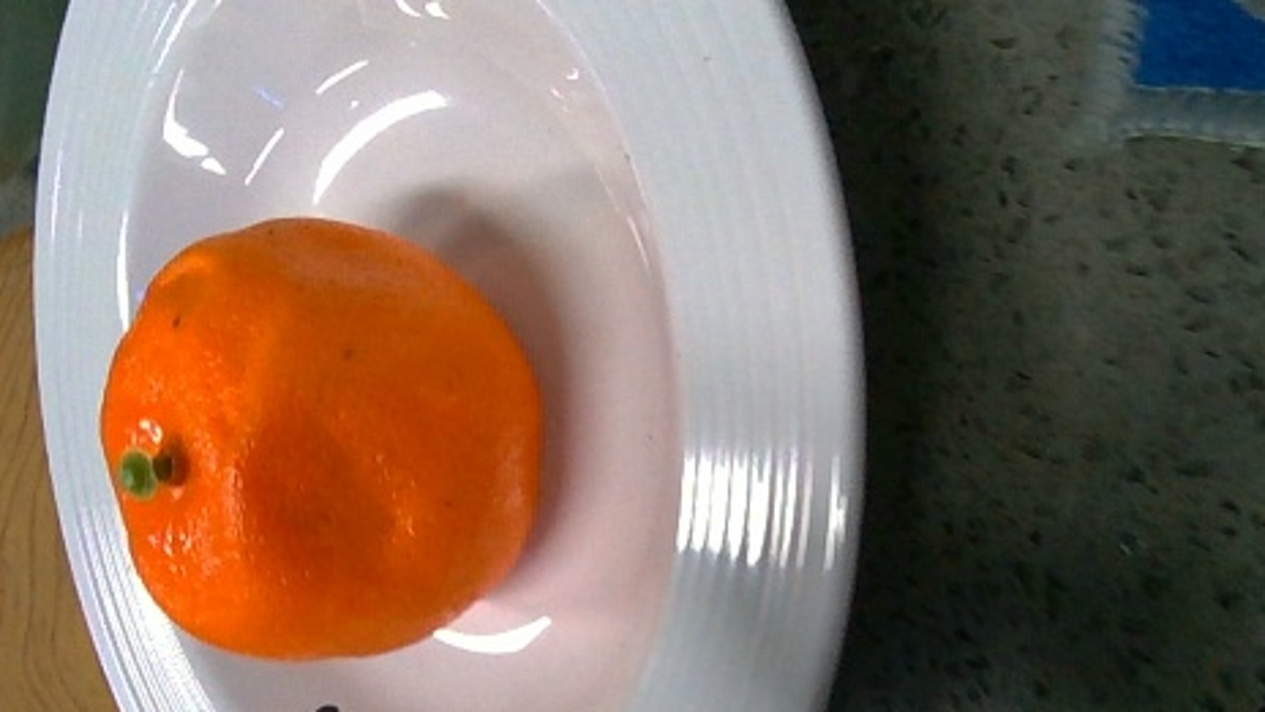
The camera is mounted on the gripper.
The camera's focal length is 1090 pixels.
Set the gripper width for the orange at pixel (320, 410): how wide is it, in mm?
69mm
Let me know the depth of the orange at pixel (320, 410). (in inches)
5.9in
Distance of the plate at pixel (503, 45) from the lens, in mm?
172mm
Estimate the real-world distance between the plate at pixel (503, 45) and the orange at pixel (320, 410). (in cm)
6.7cm
